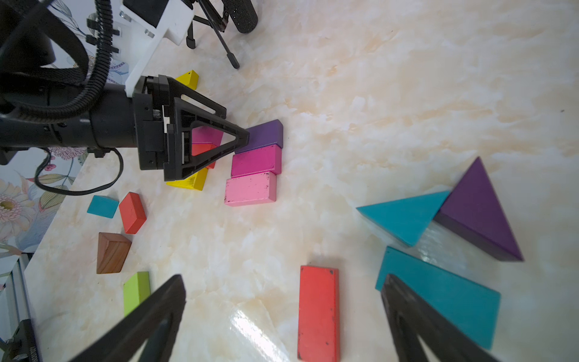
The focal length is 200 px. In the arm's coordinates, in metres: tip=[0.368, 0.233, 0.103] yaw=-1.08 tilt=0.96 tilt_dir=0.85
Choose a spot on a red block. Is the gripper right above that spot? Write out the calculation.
Red block: at (318, 325)
Spot straight below the gripper: (327, 281)
Offset right in the picture ≈ -0.009 m
Offset up in the picture ≈ -0.028 m
Picture right, in the arm's axes = (cos(yaw), sin(yaw)) = (cos(-1.08), sin(-1.08)) = (0.471, -0.882)
Picture up, in the arm's axes = (-sin(yaw), cos(yaw)) = (0.882, 0.471)
Move = offset right · picture right + offset up · picture up = -0.009 · (0.471, -0.882) + (-0.028) · (0.882, 0.471) = (-0.029, -0.005) m
Target = tip + move = (0.368, 0.233) + (-0.029, -0.005) = (0.339, 0.228) m
Length of the move = √((-0.029)² + (-0.005)²) = 0.029 m
Lined up (within 0.02 m)? 0.029 ≥ 0.02, so no
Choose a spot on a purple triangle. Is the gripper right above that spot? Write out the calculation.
Purple triangle: at (471, 214)
Spot straight below the gripper: (327, 281)
Offset right in the picture ≈ 0.094 m
Offset up in the picture ≈ 0.037 m
Picture right, in the arm's axes = (cos(yaw), sin(yaw)) = (cos(-1.08), sin(-1.08)) = (0.471, -0.882)
Picture up, in the arm's axes = (-sin(yaw), cos(yaw)) = (0.882, 0.471)
Move = offset right · picture right + offset up · picture up = 0.094 · (0.471, -0.882) + 0.037 · (0.882, 0.471) = (0.077, -0.065) m
Target = tip + move = (0.368, 0.233) + (0.077, -0.065) = (0.445, 0.168) m
Length of the move = √(0.077² + (-0.065)²) = 0.101 m
Lined up (within 0.02 m)? 0.101 ≥ 0.02, so no
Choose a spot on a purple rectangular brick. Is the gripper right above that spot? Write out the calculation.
Purple rectangular brick: at (266, 133)
Spot straight below the gripper: (327, 281)
Offset right in the picture ≈ -0.060 m
Offset up in the picture ≈ 0.141 m
Picture right, in the arm's axes = (cos(yaw), sin(yaw)) = (cos(-1.08), sin(-1.08)) = (0.471, -0.882)
Picture up, in the arm's axes = (-sin(yaw), cos(yaw)) = (0.882, 0.471)
Move = offset right · picture right + offset up · picture up = -0.060 · (0.471, -0.882) + 0.141 · (0.882, 0.471) = (0.096, 0.119) m
Target = tip + move = (0.368, 0.233) + (0.096, 0.119) = (0.464, 0.352) m
Length of the move = √(0.096² + 0.119²) = 0.153 m
Lined up (within 0.02 m)? 0.153 ≥ 0.02, so no
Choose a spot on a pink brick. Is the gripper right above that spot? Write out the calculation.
Pink brick: at (252, 189)
Spot straight below the gripper: (327, 281)
Offset right in the picture ≈ -0.076 m
Offset up in the picture ≈ 0.080 m
Picture right, in the arm's axes = (cos(yaw), sin(yaw)) = (cos(-1.08), sin(-1.08)) = (0.471, -0.882)
Picture up, in the arm's axes = (-sin(yaw), cos(yaw)) = (0.882, 0.471)
Move = offset right · picture right + offset up · picture up = -0.076 · (0.471, -0.882) + 0.080 · (0.882, 0.471) = (0.035, 0.105) m
Target = tip + move = (0.368, 0.233) + (0.035, 0.105) = (0.403, 0.338) m
Length of the move = √(0.035² + 0.105²) = 0.111 m
Lined up (within 0.02 m)? 0.111 ≥ 0.02, so no
